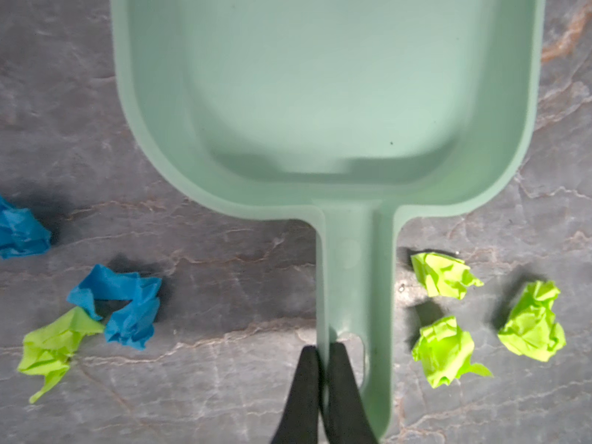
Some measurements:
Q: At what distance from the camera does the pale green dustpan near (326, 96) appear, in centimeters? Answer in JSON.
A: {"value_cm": 10.5}
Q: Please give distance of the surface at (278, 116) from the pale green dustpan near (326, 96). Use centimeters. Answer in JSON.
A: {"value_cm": 2.2}
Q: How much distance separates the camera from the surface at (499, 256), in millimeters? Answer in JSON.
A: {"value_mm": 124}
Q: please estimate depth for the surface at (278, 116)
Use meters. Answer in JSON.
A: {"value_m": 0.105}
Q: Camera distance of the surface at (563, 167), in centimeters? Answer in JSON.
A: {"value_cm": 11.7}
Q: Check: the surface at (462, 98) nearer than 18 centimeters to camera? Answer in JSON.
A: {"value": true}
